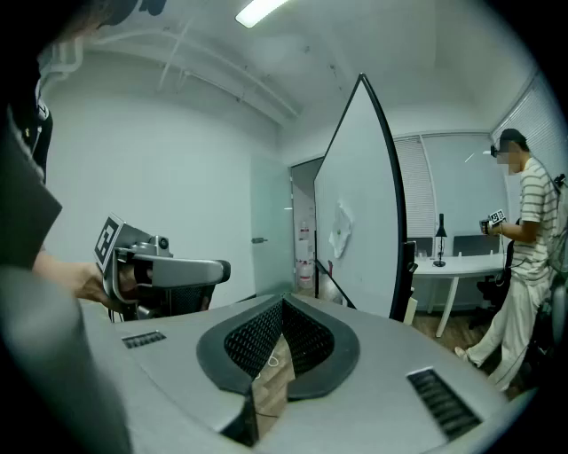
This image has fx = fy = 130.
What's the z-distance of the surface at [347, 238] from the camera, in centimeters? About 58.7 centimeters
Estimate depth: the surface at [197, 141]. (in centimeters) About 120.8 centimeters
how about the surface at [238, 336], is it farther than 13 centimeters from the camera No
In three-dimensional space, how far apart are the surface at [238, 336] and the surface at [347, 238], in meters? About 0.611 meters
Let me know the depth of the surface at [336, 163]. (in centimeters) About 64.9 centimeters
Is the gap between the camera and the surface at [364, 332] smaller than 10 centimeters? Yes
